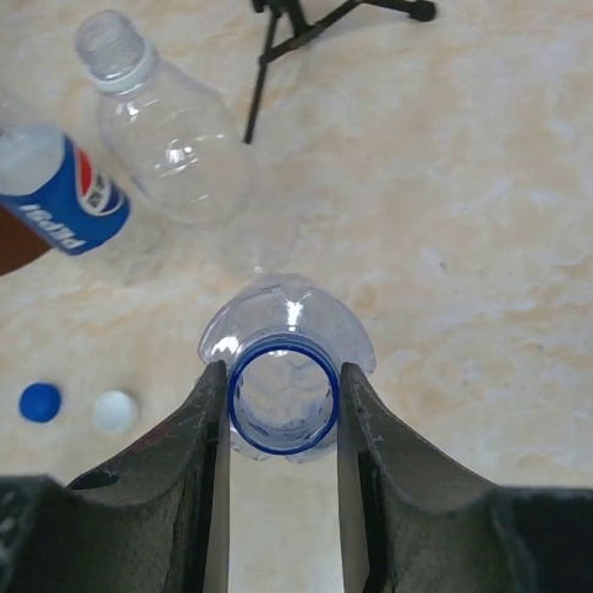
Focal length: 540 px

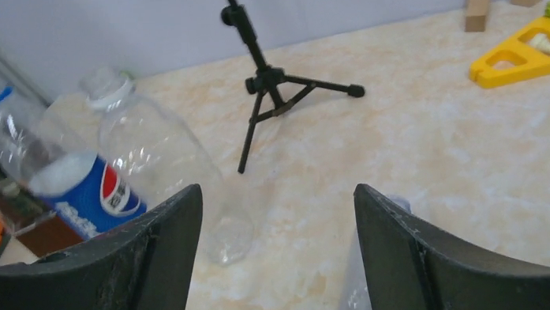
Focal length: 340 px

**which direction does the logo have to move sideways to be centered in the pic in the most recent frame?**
right

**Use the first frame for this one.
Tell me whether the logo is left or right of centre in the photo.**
left

